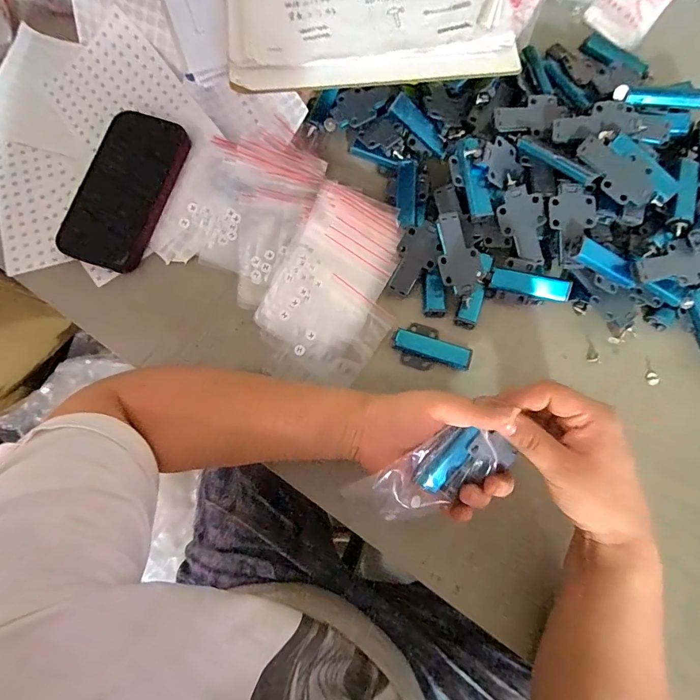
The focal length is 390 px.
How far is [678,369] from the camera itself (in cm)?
39.2

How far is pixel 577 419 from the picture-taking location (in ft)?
0.89

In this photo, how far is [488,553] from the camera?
357 millimetres

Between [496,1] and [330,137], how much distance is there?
7.13 inches

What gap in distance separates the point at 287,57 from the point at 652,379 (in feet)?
1.43

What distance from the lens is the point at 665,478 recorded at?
1.241 ft

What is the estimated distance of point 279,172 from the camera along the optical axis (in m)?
0.41

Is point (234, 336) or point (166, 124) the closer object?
point (234, 336)

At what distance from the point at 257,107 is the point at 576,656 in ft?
1.86

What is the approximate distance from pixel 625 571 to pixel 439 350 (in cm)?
21.2

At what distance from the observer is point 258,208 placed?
404 millimetres

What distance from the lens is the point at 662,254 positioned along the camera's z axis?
14.30 inches

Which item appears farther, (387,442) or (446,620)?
(446,620)

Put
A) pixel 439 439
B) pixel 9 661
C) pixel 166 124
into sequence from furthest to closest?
pixel 166 124 > pixel 439 439 > pixel 9 661

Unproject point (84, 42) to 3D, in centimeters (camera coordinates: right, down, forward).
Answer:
(-28.4, -32.8, 42.2)

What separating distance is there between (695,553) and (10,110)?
0.82 meters

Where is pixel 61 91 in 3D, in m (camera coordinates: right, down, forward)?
(-0.309, -0.276, 0.423)

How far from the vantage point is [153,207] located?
0.40 metres

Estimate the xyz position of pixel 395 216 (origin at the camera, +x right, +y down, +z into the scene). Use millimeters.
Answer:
(45, -133, 393)

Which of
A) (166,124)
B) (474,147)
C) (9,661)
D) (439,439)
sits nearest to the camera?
(9,661)

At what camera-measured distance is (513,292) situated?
1.301 ft

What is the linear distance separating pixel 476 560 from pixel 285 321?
0.28 m

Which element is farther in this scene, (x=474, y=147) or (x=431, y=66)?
(x=474, y=147)
